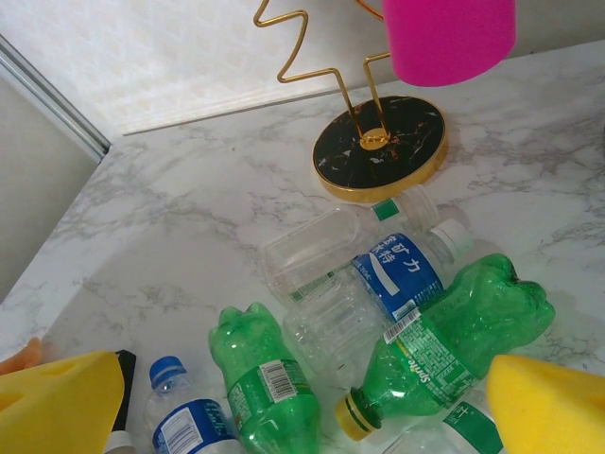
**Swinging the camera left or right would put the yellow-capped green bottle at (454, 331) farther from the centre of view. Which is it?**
left

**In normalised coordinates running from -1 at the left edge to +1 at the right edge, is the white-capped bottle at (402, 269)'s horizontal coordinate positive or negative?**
positive

